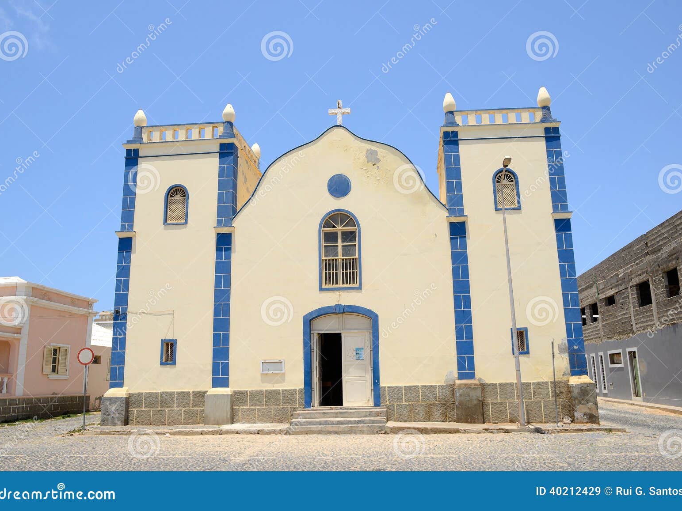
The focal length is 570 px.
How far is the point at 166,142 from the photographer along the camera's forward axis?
55.0 ft

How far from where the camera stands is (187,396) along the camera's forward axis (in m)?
15.1

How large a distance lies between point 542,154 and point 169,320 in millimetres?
11306

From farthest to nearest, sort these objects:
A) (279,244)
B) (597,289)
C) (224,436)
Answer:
1. (597,289)
2. (279,244)
3. (224,436)

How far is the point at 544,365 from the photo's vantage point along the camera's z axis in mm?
14564

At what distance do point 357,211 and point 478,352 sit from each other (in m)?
4.98

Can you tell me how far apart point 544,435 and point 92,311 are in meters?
18.9

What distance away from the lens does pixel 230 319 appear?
1547 cm

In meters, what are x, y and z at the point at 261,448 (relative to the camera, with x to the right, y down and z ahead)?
(-1.55, 3.77, 11.16)

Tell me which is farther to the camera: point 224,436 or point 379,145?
point 379,145

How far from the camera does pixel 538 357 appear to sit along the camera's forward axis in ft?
47.9

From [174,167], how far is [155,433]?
7489 mm

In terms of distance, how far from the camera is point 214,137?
661 inches

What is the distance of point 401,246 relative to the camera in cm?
1552

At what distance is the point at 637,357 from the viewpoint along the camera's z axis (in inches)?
888

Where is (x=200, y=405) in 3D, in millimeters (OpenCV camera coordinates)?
(-3713, 3969, 15086)

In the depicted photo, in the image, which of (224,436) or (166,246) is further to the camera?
(166,246)

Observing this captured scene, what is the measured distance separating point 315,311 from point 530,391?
19.2 feet

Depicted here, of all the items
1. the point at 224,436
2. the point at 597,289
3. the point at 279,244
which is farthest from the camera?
the point at 597,289

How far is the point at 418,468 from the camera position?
8.18 m

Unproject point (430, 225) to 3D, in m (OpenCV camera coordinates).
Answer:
(2.46, -0.82, 15.61)

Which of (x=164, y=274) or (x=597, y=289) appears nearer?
(x=164, y=274)

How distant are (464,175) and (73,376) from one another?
1714cm
